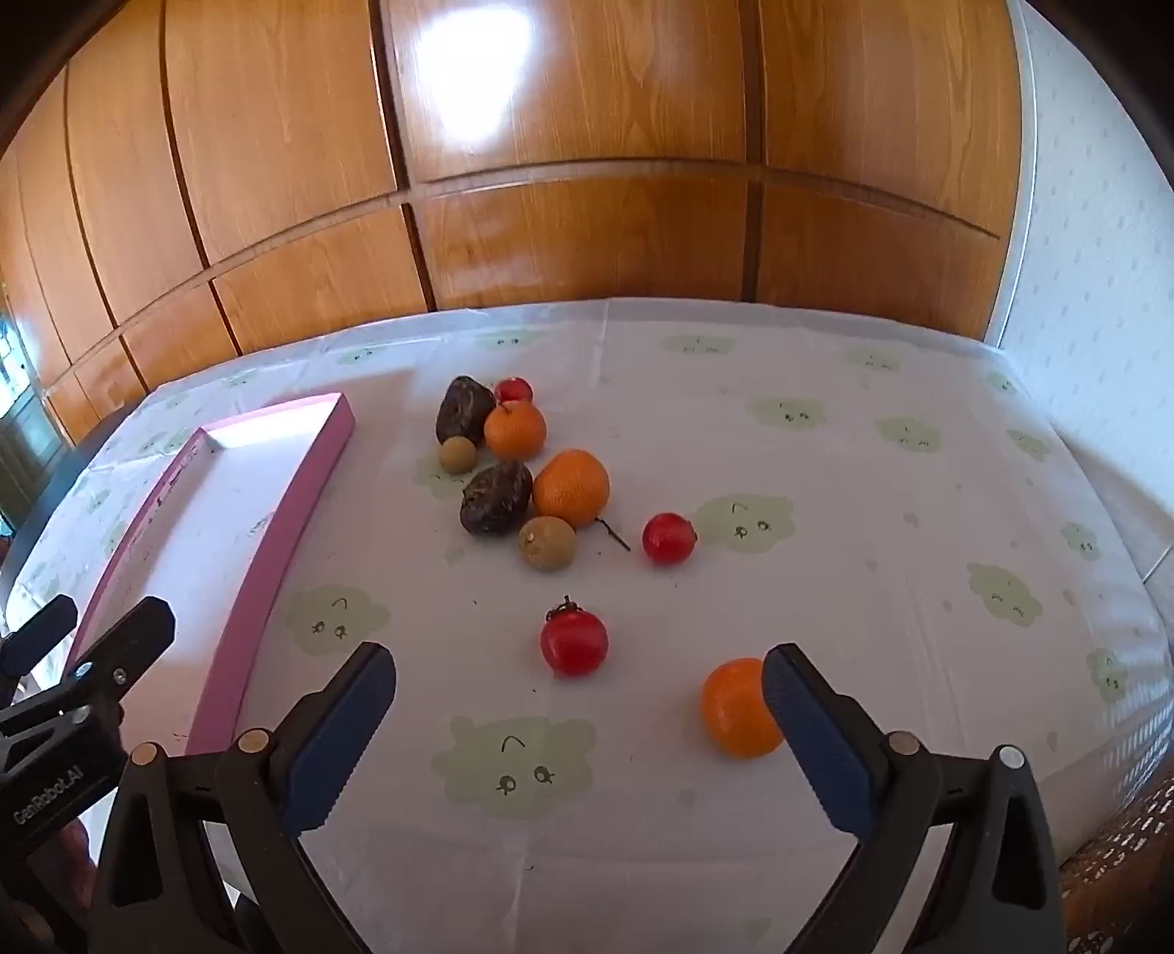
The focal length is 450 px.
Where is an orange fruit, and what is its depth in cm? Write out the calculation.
Position in the image: (572, 488)
Edge pixels: (539, 473), (607, 499)
Size in pixels = √((607 - 539)² + (499 - 473)²) = 73 px
Physical size ≈ 3.9 cm
Distance from the camera = focal length · physical size / size in pixels = 450 · 3.9 / 73 = 24.0 cm
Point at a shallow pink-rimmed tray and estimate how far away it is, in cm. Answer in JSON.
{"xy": [210, 541], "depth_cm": 25.4}
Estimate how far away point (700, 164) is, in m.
0.36
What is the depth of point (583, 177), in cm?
38.7
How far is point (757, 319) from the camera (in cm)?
42.1
